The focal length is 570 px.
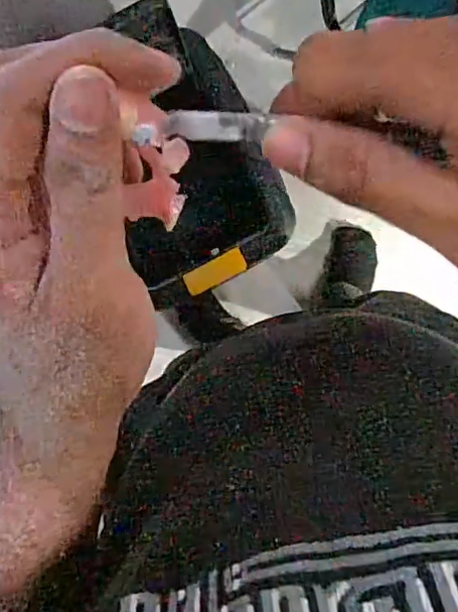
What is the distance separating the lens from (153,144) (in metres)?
0.169

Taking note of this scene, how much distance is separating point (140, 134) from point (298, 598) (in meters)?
0.148

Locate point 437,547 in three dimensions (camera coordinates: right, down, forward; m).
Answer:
(0.066, 0.075, 0.195)

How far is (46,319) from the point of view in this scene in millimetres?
166

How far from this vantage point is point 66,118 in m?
0.150

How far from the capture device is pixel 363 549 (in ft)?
0.654

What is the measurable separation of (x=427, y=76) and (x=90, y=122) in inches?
3.50

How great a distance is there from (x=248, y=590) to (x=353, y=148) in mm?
139

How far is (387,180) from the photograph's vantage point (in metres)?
0.151

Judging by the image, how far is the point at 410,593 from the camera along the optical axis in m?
0.184

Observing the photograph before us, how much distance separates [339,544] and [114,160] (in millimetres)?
145

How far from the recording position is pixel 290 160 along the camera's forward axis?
0.554 feet

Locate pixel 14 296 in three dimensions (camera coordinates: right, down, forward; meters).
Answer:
(-0.062, -0.003, 0.163)

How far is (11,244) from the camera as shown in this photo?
160 millimetres

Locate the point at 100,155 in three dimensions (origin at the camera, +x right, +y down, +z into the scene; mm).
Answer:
(-36, -42, 155)

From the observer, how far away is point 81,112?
14.9cm
